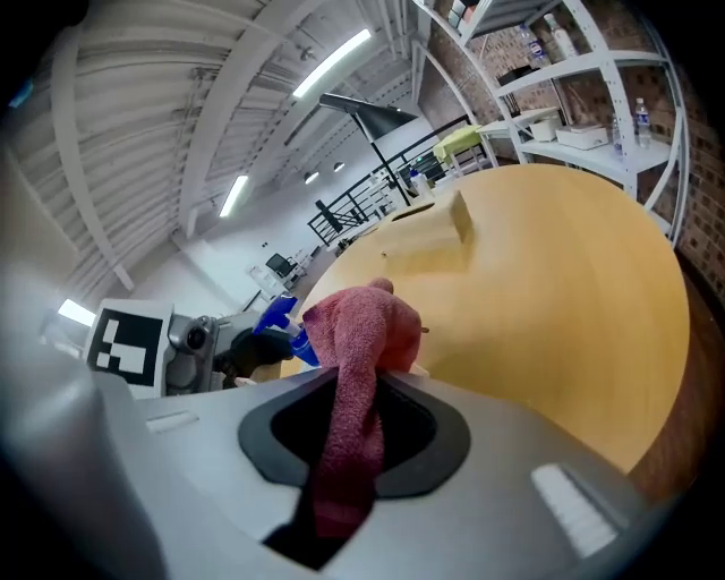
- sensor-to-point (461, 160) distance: 7.6 ft
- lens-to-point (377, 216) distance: 10.8 ft
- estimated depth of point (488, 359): 0.5 ft
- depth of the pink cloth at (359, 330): 0.3 ft
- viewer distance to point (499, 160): 6.0 ft
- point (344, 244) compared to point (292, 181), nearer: point (344, 244)
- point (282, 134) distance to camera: 8.9 ft
